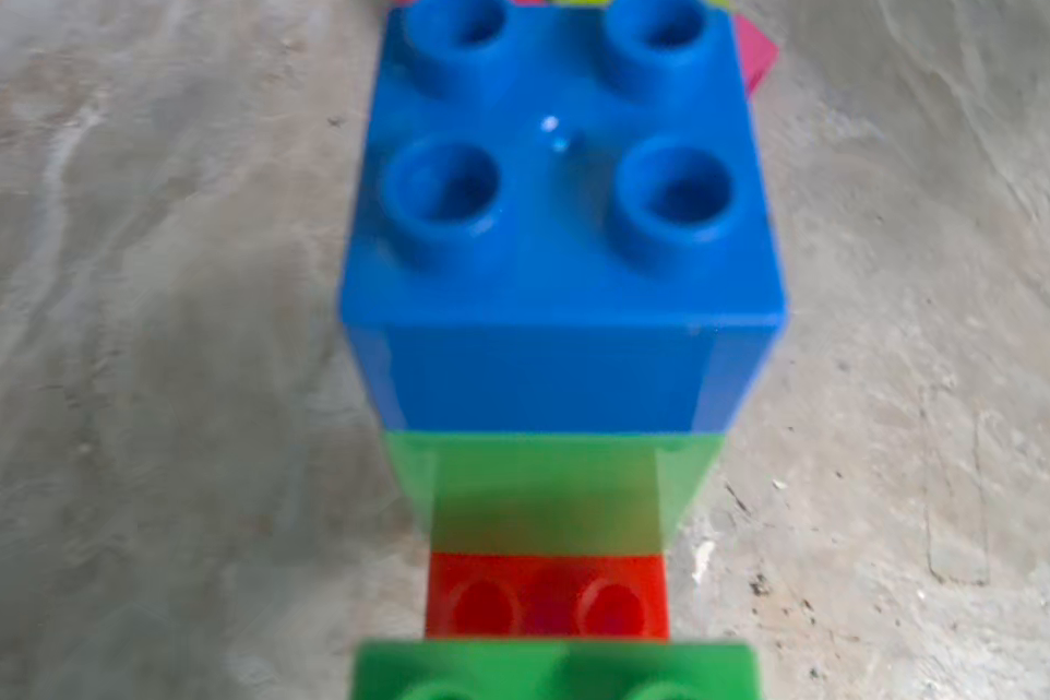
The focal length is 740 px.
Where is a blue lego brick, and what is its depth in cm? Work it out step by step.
Position in the image: (563, 289)
Endpoints: (356, 205), (767, 210)
Size in the image = sqrt((767 - 356)^2 + (210 - 205)^2) = 411 px
Actual size ≈ 3.3 cm
Distance from the camera = focal length * actual size / size in the image = 740 * 3.3 / 411 = 5.9 cm
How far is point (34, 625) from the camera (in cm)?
17.8
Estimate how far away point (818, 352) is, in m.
0.23
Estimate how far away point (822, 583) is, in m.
0.21
